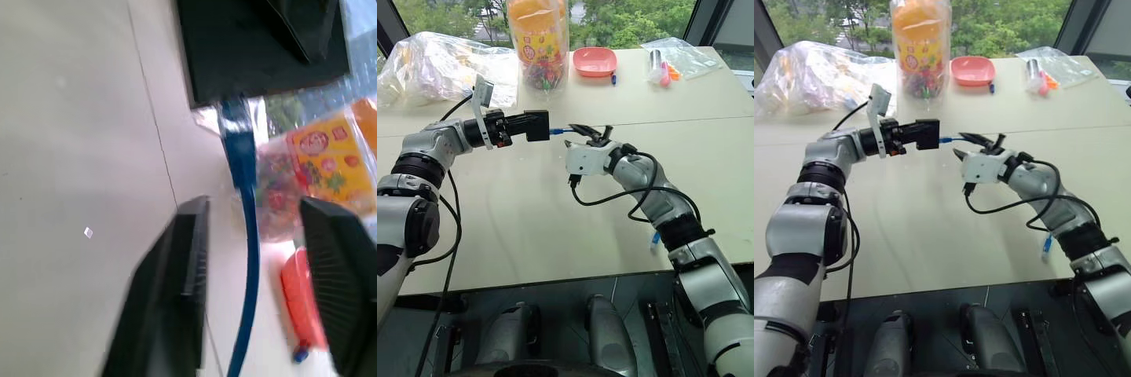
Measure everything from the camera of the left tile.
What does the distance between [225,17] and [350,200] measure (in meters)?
0.29

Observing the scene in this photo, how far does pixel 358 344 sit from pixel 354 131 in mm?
314

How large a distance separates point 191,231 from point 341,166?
0.990 ft

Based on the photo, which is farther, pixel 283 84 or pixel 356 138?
pixel 356 138

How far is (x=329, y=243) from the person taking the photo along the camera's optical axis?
0.07 metres

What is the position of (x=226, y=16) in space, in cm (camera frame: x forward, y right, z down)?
(9.2, 1.1, -5.2)

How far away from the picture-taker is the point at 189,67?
0.321 feet

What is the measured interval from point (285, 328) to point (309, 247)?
0.34m

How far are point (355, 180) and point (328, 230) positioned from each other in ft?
0.93

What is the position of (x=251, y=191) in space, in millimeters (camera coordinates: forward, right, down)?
(89, 18, 1)

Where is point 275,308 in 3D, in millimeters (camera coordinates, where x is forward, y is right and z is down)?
(372, 106, 146)

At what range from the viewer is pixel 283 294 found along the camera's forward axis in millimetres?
413

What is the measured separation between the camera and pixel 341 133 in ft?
1.08

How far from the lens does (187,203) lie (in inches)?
3.74

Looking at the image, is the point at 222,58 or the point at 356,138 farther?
the point at 356,138

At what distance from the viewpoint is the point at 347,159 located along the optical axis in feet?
1.07

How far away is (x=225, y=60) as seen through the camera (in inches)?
3.68

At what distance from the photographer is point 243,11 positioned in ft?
0.30

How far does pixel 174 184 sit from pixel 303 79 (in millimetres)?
177

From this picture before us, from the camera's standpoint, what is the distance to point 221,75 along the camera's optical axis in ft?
0.31
